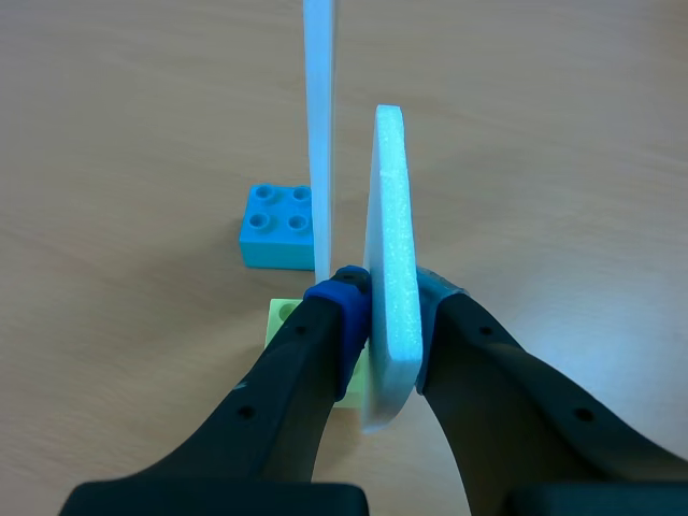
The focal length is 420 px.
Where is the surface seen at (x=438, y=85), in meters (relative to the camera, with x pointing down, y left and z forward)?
(-0.112, -0.056, 0.260)

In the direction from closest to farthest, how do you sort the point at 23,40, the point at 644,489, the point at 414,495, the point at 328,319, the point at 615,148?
1. the point at 644,489
2. the point at 328,319
3. the point at 414,495
4. the point at 615,148
5. the point at 23,40

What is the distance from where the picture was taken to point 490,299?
0.592 feet

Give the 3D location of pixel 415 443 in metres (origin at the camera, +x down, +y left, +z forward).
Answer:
(0.062, -0.024, 0.148)

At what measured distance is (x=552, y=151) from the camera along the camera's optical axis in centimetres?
23.4

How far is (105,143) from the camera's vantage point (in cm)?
22.4

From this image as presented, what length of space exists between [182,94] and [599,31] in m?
0.30

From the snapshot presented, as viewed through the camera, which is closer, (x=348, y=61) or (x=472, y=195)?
(x=472, y=195)

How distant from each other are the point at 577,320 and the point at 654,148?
0.443 ft

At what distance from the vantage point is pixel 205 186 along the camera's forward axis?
0.687 ft

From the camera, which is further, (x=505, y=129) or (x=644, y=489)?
(x=505, y=129)

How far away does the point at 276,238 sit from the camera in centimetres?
17.1

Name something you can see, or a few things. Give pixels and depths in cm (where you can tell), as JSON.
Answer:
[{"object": "thin white panel", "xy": [318, 130]}, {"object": "blue brick", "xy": [275, 225], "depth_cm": 17.4}, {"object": "light green brick", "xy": [276, 313]}]

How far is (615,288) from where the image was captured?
0.19m

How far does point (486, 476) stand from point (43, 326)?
0.560 feet

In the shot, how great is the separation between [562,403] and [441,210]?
0.15 metres

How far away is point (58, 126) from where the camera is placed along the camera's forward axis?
0.23 meters

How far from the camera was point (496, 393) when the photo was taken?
0.08 metres
